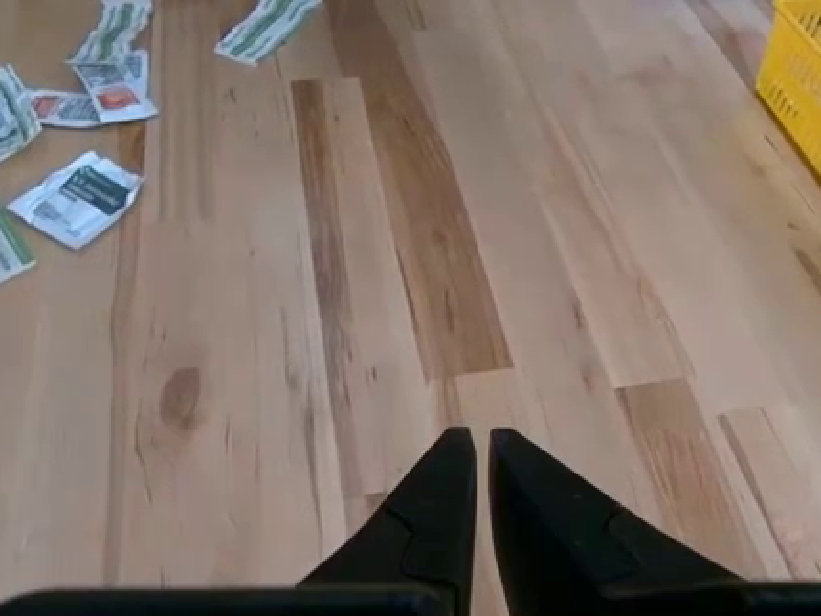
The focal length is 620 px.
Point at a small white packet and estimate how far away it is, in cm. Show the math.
Pixel: (83, 198)
Endpoints: (40, 229), (123, 170)
Span in the image = √((123 − 40)² + (229 − 170)²) = 102 px
True span ≈ 5.4 cm
Depth = focal length × true span / span in the image = 620 × 5.4 / 102 = 32.8 cm
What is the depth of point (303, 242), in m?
0.327
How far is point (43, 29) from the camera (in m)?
0.406
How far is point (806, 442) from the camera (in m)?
0.284
